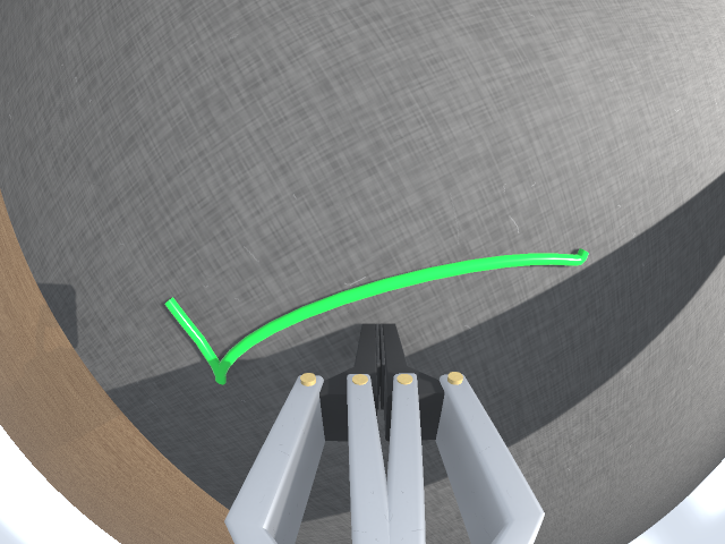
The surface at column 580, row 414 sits 15 centimeters from the camera.
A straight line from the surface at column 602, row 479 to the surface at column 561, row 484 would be 7 centimeters long.
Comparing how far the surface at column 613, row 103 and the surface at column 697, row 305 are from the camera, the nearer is the surface at column 613, row 103.
